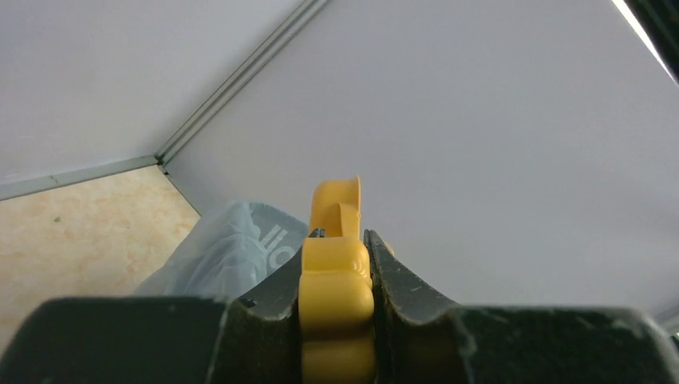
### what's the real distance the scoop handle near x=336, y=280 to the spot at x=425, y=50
Approximately 29.2 inches.

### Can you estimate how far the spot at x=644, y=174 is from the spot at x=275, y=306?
36.0 inches or so.

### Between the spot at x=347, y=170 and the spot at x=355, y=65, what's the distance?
About 9.2 inches, straight-line.

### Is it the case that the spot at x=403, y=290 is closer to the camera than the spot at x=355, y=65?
Yes.

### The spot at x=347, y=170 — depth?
It's about 31.7 inches away.

